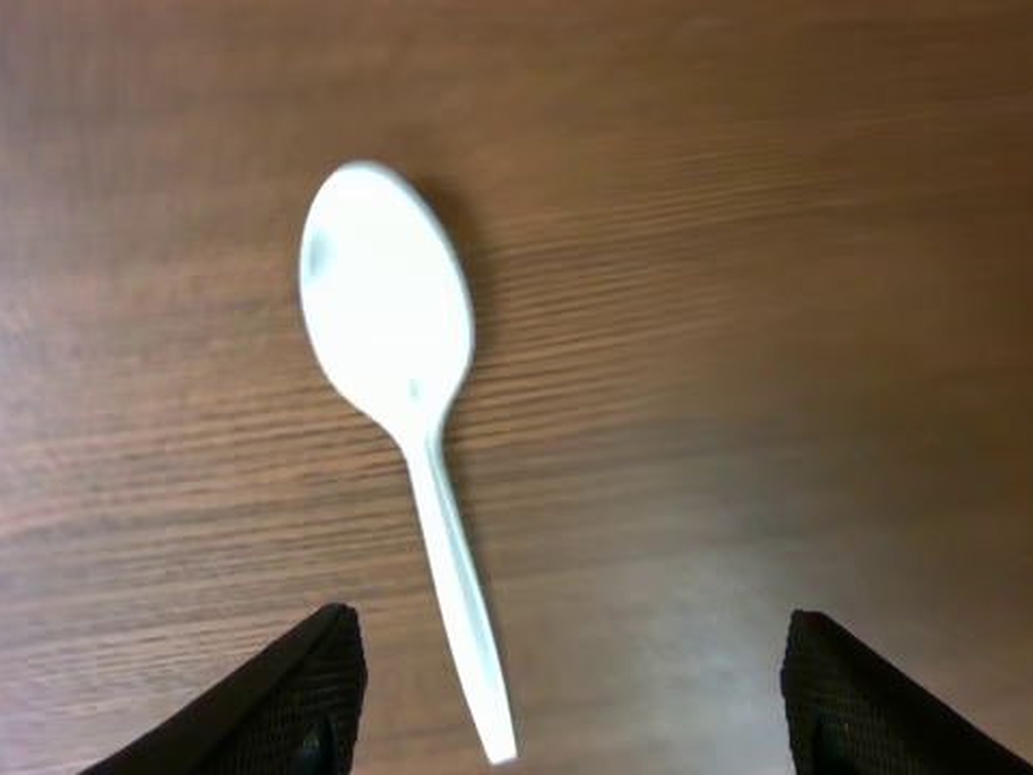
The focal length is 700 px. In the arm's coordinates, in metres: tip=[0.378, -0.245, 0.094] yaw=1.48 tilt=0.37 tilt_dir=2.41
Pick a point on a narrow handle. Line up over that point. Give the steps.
Narrow handle: pixel (442, 530)
Where the gripper would land: (492, 464)
Gap right in the picture ~ -0.013 m
Gap up in the picture ~ -0.017 m
Picture right, in the arm's axes = (cos(yaw), sin(yaw)) = (cos(1.48), sin(1.48)) = (0.091, 0.996)
Picture up, in the arm's axes = (-sin(yaw), cos(yaw)) = (-0.996, 0.091)
Move = gap right * picture right + gap up * picture up = -0.013 * (0.091, 0.996) + (-0.017) * (-0.996, 0.091) = (0.016, -0.014) m
Goal = tip + move = (0.378, -0.245) + (0.016, -0.014) = (0.394, -0.259) m
Length of the move = sqrt(0.016**2 + (-0.014)**2) = 0.021 m
Already lined up (within 0.02 m)? 0.021 >= 0.02, so no
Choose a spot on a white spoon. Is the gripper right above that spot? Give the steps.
White spoon: pixel (386, 293)
Where the gripper would land: (492, 464)
Gap right in the picture ~ -0.026 m
Gap up in the picture ~ 0.046 m
Picture right, in the arm's axes = (cos(yaw), sin(yaw)) = (cos(1.48), sin(1.48)) = (0.091, 0.996)
Picture up, in the arm's axes = (-sin(yaw), cos(yaw)) = (-0.996, 0.091)
Move = gap right * picture right + gap up * picture up = -0.026 * (0.091, 0.996) + 0.046 * (-0.996, 0.091) = (-0.048, -0.022) m
Goal = tip + move = (0.378, -0.245) + (-0.048, -0.022) = (0.330, -0.267) m
Length of the move = sqrt((-0.048)**2 + (-0.022)**2) = 0.053 m
Lined up (within 0.02 m)? 0.053 >= 0.02, so no
